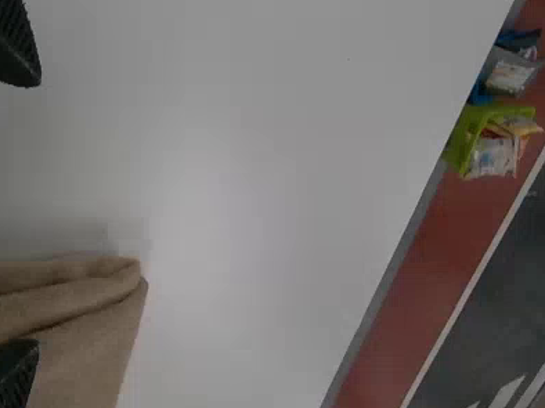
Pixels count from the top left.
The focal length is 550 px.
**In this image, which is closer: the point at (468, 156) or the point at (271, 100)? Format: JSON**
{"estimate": "point at (271, 100)"}

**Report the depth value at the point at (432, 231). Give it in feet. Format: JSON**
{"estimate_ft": 8.4}

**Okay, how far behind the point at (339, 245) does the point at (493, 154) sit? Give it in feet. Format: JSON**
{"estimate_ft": 4.6}

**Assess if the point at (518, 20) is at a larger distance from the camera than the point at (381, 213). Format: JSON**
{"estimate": true}

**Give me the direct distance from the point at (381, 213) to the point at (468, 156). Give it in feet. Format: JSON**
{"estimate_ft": 5.0}

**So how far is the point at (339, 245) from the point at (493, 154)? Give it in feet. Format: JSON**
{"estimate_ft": 5.2}

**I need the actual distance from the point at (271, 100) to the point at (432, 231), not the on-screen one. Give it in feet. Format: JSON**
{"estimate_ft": 7.5}

